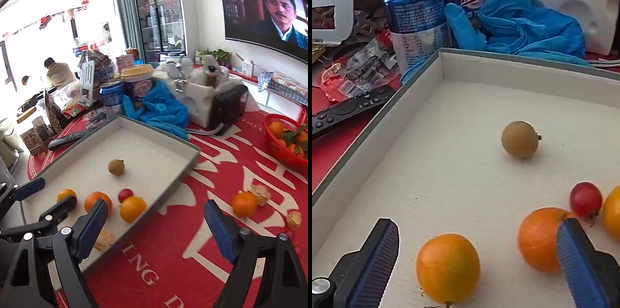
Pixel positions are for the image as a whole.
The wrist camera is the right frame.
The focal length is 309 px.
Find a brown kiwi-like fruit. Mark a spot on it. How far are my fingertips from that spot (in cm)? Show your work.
Where the fingertips would meet: at (476, 227), depth ≈ 13.1 cm
Brown kiwi-like fruit: at (521, 139), depth ≈ 21.5 cm
Forward = object depth − fingertip depth = 21.5 − 13.1 = 8.4 cm
Right of the fingertips ≈ 3.2 cm
Down from the fingertips ≈ -4.0 cm
Total distance = √(forward² + right² + down²) = √(8.4² + 3.2² + (-4.0)²) = 9.8 cm
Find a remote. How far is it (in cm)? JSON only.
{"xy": [323, 125], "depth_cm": 26.7}
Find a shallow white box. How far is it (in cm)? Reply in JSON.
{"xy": [534, 85], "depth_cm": 28.4}
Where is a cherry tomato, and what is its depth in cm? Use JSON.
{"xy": [586, 197], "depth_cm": 17.7}
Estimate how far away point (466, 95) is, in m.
0.292
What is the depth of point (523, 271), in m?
0.166
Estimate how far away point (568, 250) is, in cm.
10.1
